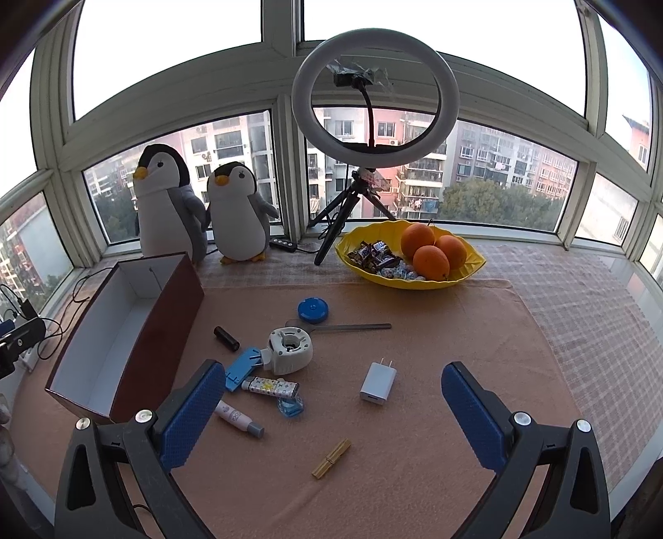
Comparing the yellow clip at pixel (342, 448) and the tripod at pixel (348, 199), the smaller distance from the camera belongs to the yellow clip.
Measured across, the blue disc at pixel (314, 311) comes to five centimetres.
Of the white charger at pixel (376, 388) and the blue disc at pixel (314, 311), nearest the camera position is the white charger.
